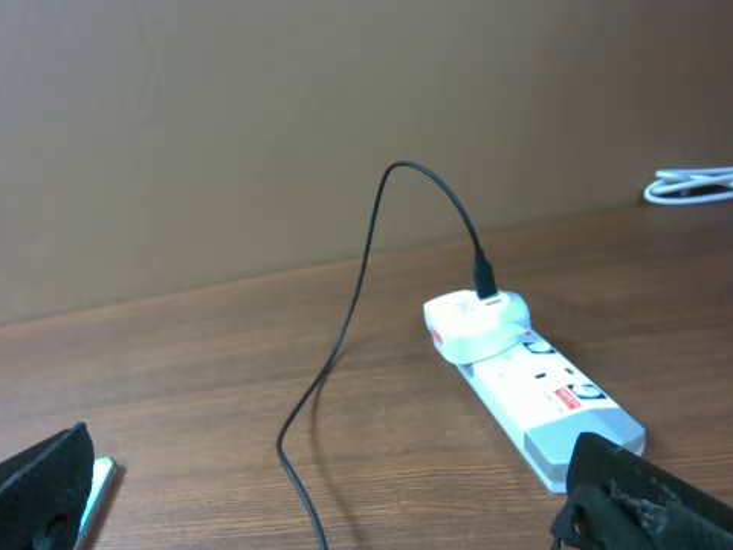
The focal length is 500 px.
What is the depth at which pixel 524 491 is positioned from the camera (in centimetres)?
29.2

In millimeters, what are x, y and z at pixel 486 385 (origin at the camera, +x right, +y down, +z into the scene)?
(82, 76, 348)

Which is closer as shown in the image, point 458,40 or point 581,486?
point 581,486

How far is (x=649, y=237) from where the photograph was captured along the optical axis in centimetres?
53.0

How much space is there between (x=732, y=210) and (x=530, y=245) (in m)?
0.208

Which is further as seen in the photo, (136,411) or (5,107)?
(5,107)

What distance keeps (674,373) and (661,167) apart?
0.337 metres

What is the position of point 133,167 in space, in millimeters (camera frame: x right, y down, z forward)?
(-283, -131, 579)

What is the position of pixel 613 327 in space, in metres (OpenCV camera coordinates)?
(0.197, 0.042, 0.411)

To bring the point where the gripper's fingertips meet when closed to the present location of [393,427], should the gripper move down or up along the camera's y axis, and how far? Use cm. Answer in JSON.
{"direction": "down", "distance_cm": 7.4}

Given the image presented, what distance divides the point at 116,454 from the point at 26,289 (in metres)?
0.400

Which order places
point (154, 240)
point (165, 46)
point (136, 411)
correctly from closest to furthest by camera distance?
1. point (136, 411)
2. point (165, 46)
3. point (154, 240)

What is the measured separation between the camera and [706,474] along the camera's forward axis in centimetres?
28.1

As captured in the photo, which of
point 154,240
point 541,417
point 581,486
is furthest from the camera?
point 154,240

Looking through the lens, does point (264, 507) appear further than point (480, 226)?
No

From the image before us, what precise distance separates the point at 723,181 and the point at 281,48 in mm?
503

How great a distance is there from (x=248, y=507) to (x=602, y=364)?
0.887 ft

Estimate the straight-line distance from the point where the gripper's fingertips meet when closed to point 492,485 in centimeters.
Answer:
23.7

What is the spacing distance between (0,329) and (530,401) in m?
0.717

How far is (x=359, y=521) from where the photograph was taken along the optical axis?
0.960 ft

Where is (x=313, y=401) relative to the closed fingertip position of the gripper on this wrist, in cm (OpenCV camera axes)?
(-3.6, 6.8, 30.6)

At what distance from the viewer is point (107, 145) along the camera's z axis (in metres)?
0.567

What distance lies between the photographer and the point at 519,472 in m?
0.303

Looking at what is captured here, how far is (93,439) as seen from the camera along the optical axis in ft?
1.337

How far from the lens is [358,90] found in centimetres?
54.7

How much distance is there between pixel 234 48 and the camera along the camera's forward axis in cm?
52.4

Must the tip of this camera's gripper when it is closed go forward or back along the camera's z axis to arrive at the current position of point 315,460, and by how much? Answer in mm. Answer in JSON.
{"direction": "forward", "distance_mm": 247}
